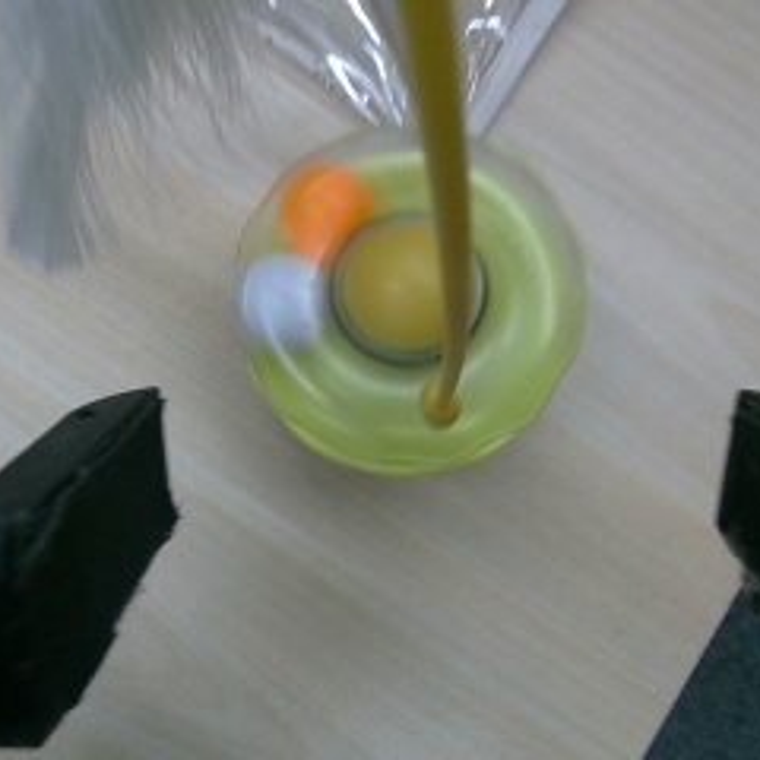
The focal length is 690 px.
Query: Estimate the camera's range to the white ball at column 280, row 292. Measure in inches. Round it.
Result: approximately 6in
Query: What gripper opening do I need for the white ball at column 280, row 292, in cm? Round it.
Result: approximately 2cm
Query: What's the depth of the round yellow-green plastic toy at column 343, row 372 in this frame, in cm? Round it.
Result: approximately 16cm
